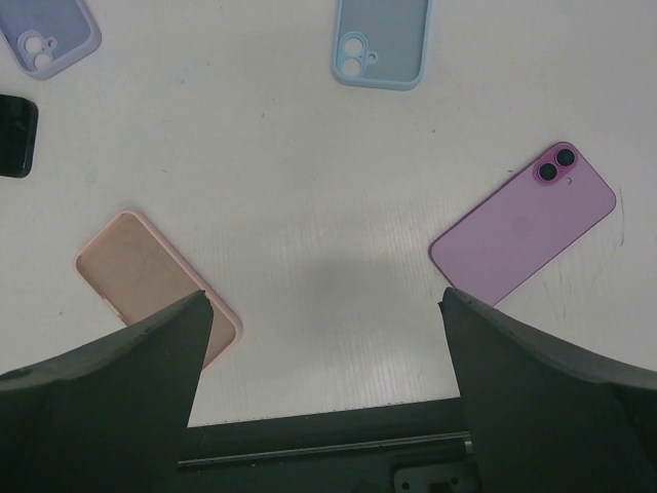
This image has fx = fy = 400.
If this photo were cropped to just its right half, would most of the purple phone survive the crop? -> yes
Bucketing x into two bins where bin 0 is the left half, which does the purple phone fall in, column 1 or column 0? -> column 1
